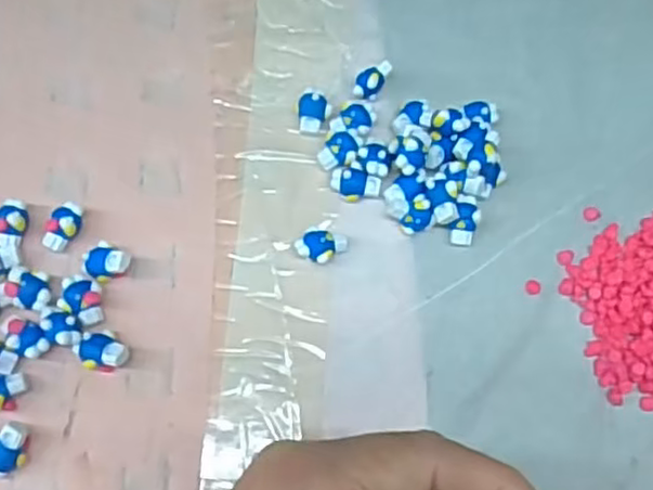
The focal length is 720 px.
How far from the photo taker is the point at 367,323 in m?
0.308

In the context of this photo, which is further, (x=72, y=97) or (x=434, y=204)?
(x=72, y=97)

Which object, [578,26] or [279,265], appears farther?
[578,26]

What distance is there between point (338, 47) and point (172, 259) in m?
0.131

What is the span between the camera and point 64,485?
0.289 meters

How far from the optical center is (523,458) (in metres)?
0.296

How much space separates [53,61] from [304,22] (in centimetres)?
12.3

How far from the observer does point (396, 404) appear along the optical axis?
29.8 cm

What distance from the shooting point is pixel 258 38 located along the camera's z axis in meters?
0.355

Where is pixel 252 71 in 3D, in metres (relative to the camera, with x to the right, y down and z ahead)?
(-0.036, -0.084, 0.350)

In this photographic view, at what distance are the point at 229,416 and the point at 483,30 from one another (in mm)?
224

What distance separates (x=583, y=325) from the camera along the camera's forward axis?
311 millimetres

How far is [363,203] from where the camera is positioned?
1.069ft

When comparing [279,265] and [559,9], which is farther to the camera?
[559,9]

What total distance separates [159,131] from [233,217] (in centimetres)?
5.7

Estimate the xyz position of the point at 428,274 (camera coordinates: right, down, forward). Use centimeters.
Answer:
(4.5, 1.3, 31.6)

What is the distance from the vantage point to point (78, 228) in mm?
318

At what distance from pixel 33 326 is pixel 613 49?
0.991 feet

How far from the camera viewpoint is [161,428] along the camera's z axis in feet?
0.966

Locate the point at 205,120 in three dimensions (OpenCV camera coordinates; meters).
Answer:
(-0.057, -0.058, 0.340)

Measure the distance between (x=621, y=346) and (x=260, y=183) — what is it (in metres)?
0.175
